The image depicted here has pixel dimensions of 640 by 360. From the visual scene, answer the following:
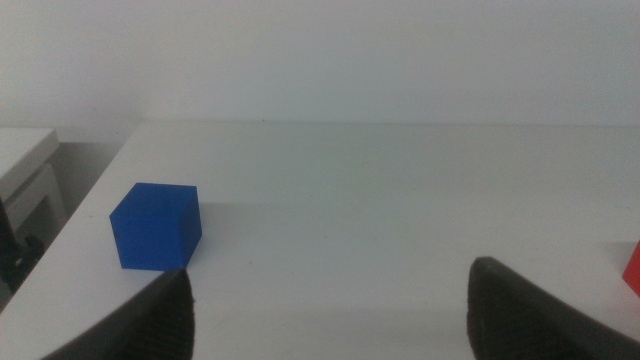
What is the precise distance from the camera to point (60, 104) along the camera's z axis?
2.036ft

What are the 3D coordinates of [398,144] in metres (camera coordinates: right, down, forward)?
(0.094, -0.049, 0.581)

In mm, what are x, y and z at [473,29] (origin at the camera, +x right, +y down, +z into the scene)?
(188, -193, 574)

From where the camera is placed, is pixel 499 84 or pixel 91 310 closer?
pixel 91 310

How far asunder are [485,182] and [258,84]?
0.317 metres

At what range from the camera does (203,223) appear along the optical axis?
1.392ft

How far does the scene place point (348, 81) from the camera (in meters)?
0.606

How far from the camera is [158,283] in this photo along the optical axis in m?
0.103

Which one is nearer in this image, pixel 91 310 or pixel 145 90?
pixel 91 310

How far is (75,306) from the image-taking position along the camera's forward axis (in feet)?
1.083

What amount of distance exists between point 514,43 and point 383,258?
1.211 ft

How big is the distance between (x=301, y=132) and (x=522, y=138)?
0.294 m

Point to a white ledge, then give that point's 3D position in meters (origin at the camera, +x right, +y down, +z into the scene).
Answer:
[29,169], at (-0.355, -0.016, 0.546)

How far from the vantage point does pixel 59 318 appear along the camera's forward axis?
0.319 metres

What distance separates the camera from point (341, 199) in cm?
46.5

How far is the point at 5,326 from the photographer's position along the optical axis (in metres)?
0.311

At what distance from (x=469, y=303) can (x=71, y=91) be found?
64.1 centimetres

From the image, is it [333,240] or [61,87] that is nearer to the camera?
[333,240]
